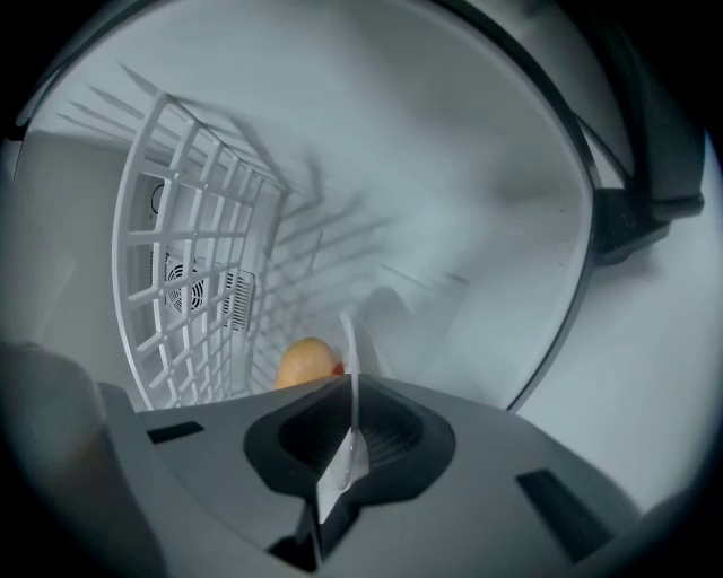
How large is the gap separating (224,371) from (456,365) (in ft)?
0.953

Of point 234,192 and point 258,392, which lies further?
point 258,392

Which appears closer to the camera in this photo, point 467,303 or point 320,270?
point 467,303

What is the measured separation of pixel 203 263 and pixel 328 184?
8.10 inches

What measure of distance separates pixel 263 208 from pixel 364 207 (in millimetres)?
129

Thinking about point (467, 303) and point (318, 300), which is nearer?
point (467, 303)

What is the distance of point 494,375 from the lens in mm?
50

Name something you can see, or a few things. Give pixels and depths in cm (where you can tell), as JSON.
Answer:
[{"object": "bun", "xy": [306, 364], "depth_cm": 12.9}, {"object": "white wire rack", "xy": [191, 283]}]

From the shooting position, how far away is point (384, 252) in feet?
0.644

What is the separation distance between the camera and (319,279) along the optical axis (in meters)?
0.229

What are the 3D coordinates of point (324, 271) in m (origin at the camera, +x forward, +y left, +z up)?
(0.227, 0.046, 0.025)

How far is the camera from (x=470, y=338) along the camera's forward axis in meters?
0.065

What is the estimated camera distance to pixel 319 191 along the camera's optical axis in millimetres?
155

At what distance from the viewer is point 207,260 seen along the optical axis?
0.121 metres

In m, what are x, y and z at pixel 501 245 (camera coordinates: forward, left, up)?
(0.059, -0.060, 0.019)

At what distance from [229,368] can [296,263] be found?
200 millimetres

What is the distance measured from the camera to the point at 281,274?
22.0 centimetres

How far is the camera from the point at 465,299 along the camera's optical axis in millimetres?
73
